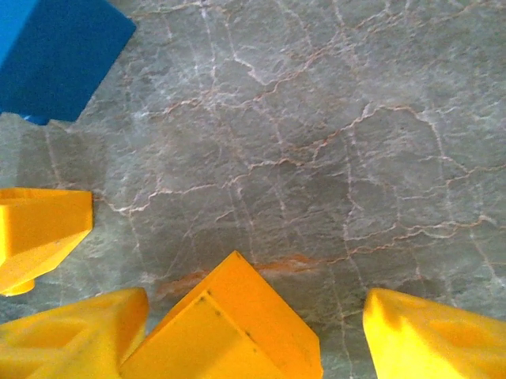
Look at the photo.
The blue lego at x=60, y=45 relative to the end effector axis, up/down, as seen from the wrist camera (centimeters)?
up: 7.1
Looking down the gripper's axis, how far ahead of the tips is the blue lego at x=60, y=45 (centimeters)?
1.8
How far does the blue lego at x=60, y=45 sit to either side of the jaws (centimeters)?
left: 5.1
